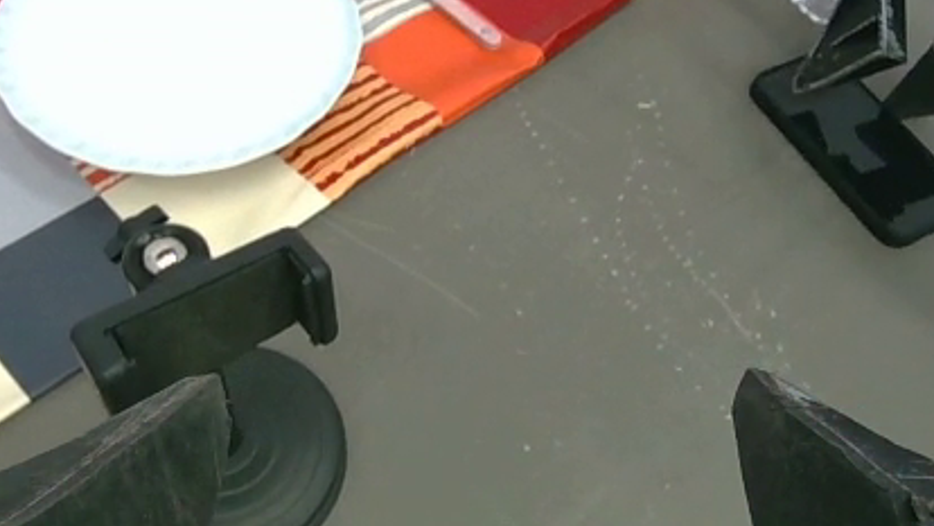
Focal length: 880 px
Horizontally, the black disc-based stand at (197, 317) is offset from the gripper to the left.
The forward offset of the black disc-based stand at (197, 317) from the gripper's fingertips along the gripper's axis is 7 cm.
